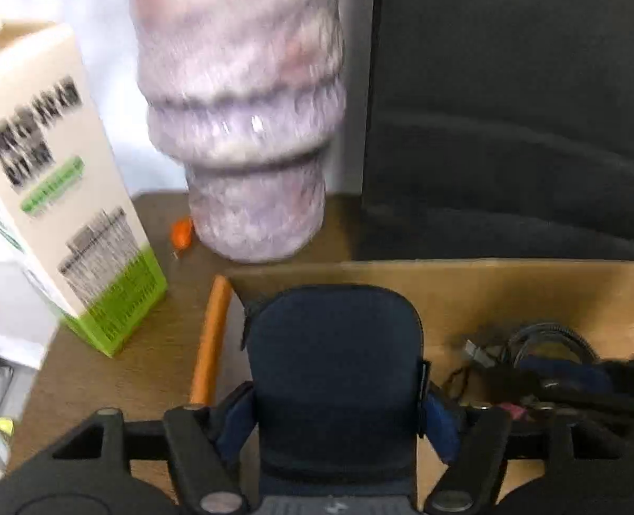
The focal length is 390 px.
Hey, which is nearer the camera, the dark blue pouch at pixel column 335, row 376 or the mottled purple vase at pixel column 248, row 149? The dark blue pouch
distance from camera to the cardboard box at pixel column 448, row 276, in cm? ~19.7 centimeters
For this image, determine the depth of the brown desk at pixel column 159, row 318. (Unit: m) ~0.255 meters
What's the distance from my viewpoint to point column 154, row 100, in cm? ~19.0 centimeters
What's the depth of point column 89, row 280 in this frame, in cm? ~20.3 centimeters
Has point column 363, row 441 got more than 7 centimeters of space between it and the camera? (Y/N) Y
